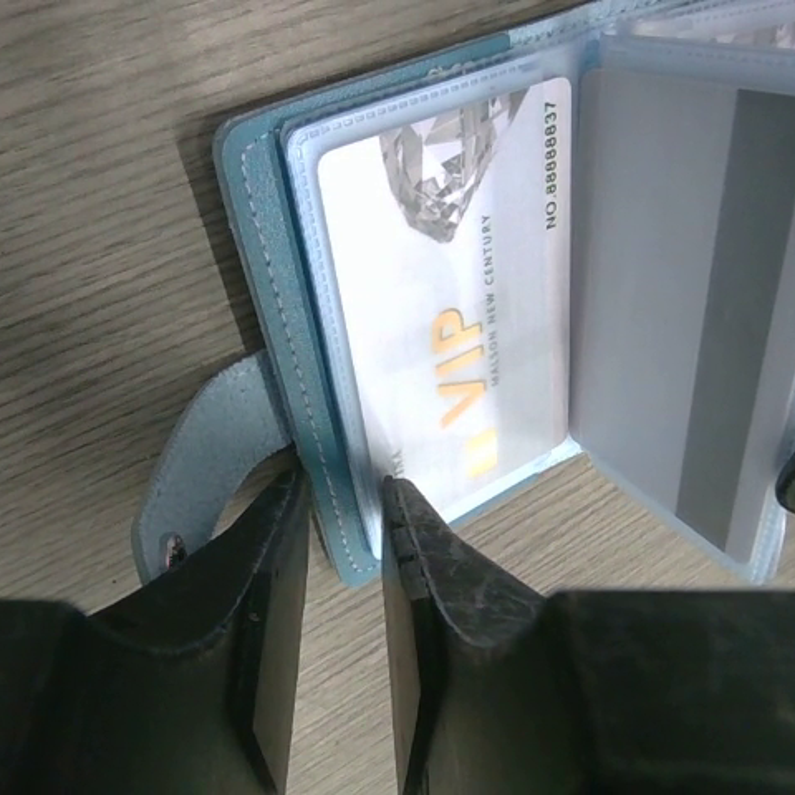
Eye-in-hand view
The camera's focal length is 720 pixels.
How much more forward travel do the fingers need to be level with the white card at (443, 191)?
2.6 cm
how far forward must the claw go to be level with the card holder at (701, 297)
1.2 cm
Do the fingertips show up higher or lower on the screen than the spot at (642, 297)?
lower
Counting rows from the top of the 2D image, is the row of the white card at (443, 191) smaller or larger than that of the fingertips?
smaller
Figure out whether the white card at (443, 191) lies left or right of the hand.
right
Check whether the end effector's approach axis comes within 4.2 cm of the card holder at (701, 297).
no
